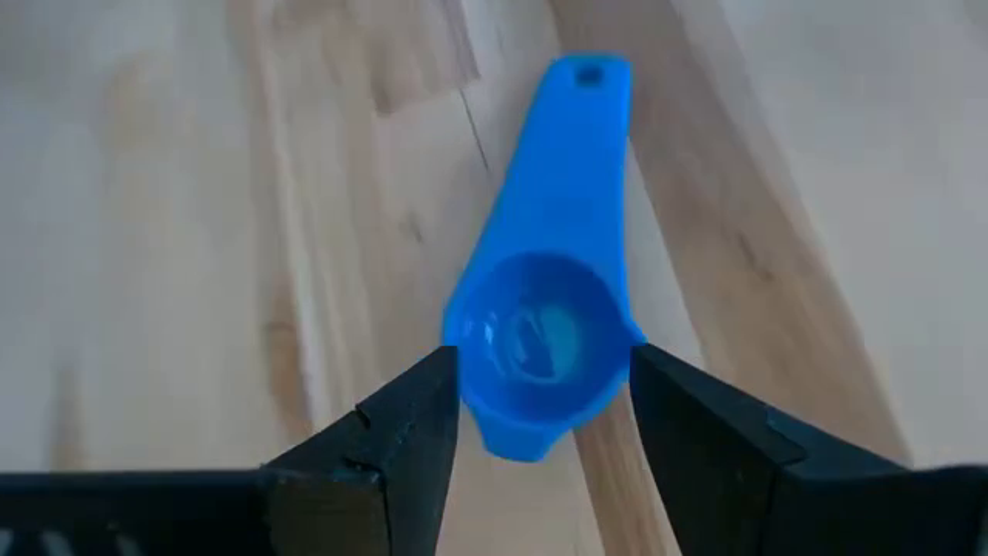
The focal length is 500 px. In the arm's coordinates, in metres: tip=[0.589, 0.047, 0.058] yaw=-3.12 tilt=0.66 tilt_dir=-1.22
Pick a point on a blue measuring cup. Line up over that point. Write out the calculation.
Blue measuring cup: at (544, 332)
Where the gripper would land: (568, 375)
Gap right in the image ≈ -0.007 m
Gap up in the image ≈ 0.012 m
Image right, in the arm's axes = (cos(yaw), sin(yaw)) = (cos(-3.12), sin(-3.12)) = (-1.000, -0.022)
Image up, in the arm's axes = (-sin(yaw), cos(yaw)) = (0.022, -1.000)
Move = gap right · image right + gap up · image up = -0.007 · (-1.000, -0.022) + 0.012 · (0.022, -1.000) = (0.007, -0.012) m
Target = tip + move = (0.589, 0.047) + (0.007, -0.012) = (0.596, 0.035) m
Length of the move = √(0.007² + (-0.012)²) = 0.014 m
Lined up already (within 0.02 m)? 0.014 < 0.02, so yes
